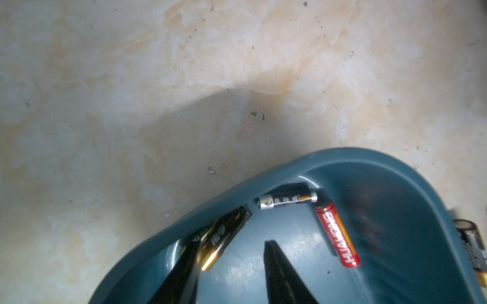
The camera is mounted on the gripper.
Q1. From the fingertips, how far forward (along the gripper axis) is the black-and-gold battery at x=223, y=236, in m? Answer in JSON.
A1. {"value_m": 0.017}

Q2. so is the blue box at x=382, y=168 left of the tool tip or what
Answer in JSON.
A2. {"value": false}

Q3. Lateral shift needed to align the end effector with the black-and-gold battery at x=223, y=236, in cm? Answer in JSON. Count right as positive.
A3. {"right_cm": -1.0}

